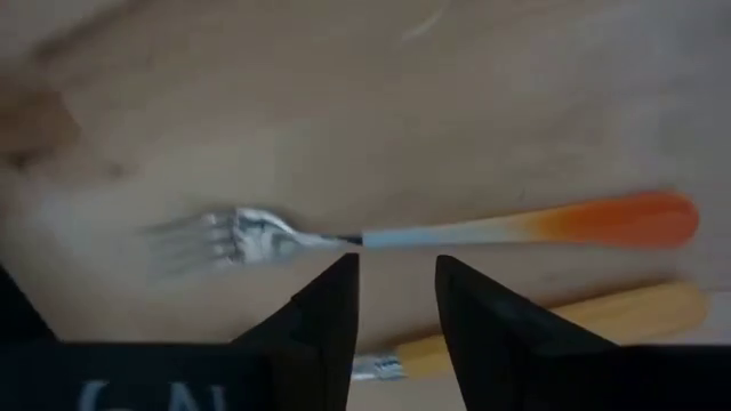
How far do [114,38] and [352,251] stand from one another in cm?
10.1

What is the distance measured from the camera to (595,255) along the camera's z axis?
0.414 feet

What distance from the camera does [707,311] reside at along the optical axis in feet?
0.426

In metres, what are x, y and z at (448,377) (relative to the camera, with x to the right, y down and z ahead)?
(0.034, 0.070, 0.154)

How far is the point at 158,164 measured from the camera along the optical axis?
0.127m

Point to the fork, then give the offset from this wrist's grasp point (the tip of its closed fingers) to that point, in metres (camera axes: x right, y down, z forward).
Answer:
[457,230], offset (0.021, -0.012, 0.018)

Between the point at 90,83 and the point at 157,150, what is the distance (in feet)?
0.092

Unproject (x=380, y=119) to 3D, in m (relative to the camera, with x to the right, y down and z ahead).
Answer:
(0.004, -0.028, 0.115)

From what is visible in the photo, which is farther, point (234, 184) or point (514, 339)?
point (234, 184)

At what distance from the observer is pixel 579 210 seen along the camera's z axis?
4.68 inches

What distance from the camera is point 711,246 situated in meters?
0.121

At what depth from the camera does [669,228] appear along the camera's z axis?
118mm

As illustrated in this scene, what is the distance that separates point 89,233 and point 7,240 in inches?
1.43

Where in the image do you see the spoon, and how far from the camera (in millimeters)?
(594, 314), 130 millimeters

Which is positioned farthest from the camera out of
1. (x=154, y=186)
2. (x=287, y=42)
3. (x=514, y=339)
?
(x=154, y=186)

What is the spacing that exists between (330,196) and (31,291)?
0.138 meters

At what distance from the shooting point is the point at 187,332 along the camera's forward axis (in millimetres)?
157

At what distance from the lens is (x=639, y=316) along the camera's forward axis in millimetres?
128

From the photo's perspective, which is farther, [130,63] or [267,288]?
[267,288]
